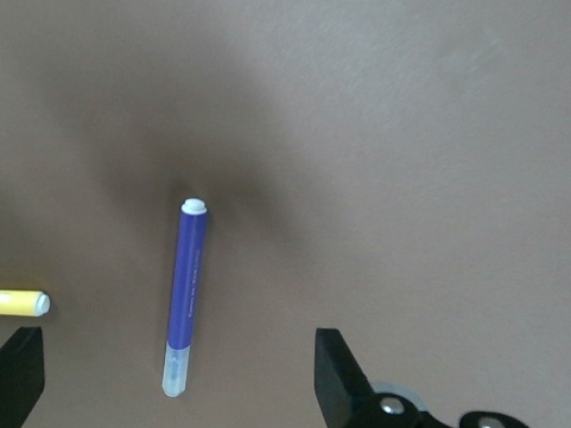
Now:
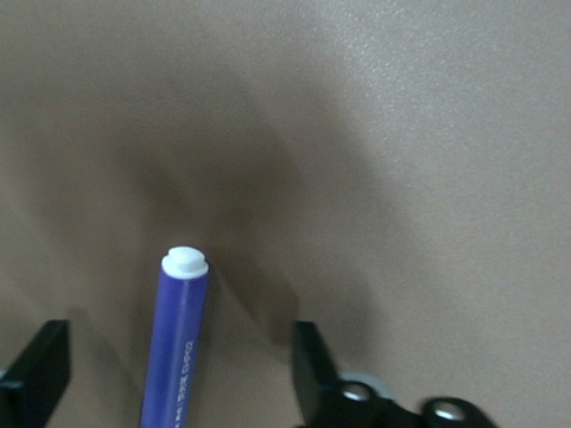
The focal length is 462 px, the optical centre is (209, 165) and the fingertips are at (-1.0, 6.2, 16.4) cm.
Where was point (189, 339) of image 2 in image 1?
[198, 248]
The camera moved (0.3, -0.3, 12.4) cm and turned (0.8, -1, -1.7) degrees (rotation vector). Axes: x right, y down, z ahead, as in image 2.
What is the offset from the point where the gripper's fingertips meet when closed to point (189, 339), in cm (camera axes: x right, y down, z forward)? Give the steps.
Same point in image 1: (198, 248)
Lens distortion: small
Without the rotation = (198, 248) rotated by (-0.8, 1, 1.7) degrees = (203, 254)
Parallax in y = 254 − 339 = -85 px
Pixels from centre = 254 − 165 = 89 px
Depth = (focal length × move down − pixels from centre × move ahead) ÷ parallax = (462 × (-0.3) − 89 × 12.4) ÷ (-85) = (-138.6 − 1103.6) ÷ (-85) = -1242.2 ÷ (-85) = 14.6 cm
Right of the camera = (x − centre x) × depth ÷ focal length = (189 − 209) × 14.6 ÷ 462 = -0.6 cm
Down from the camera = (y − centre y) × depth ÷ focal length = (339 − 165) × 14.6 ÷ 462 = 5.5 cm
Offset = (right, down, depth) − fingertips = (-0.6, 5.5, 14.6) − (-1.0, 6.2, 16.4) = (0.4, -0.7, -1.8) cm
Is that point where the fingertips would close? yes
